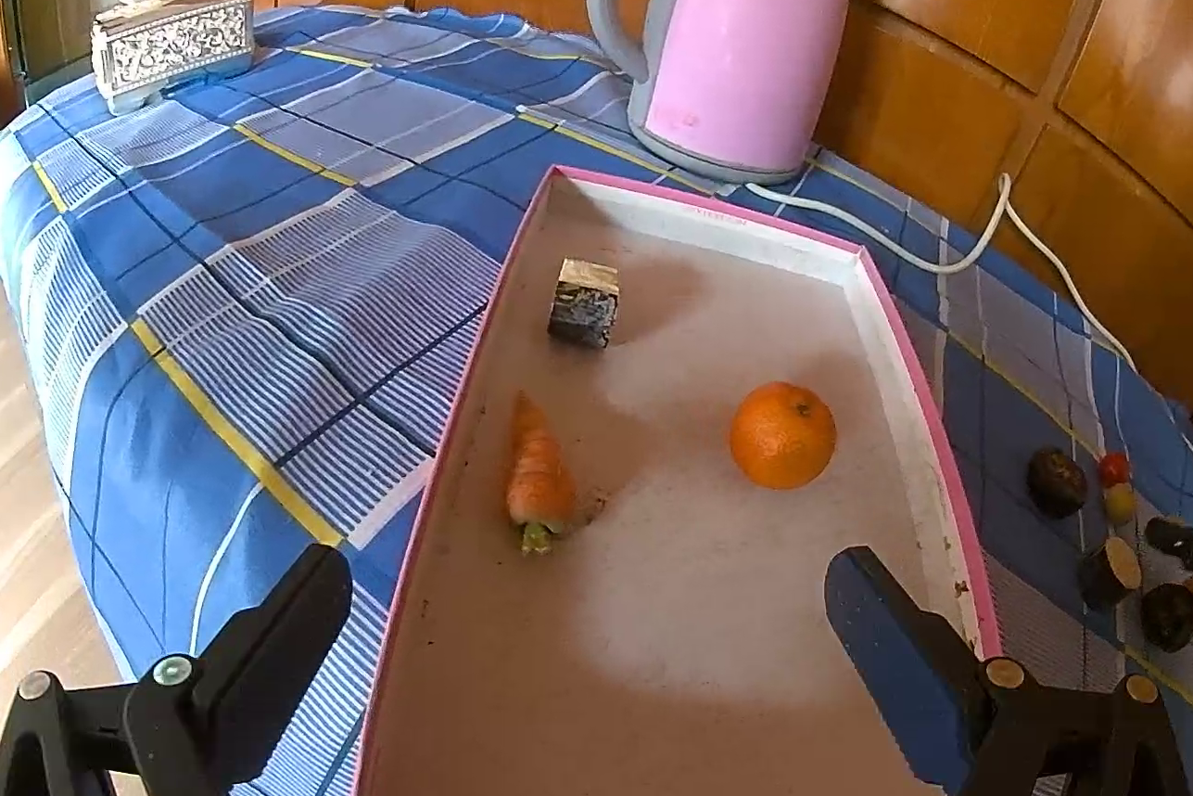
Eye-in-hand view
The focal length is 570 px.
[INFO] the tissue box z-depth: 35.8 cm
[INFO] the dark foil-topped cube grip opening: 2.5 cm
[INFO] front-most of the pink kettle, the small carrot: the small carrot
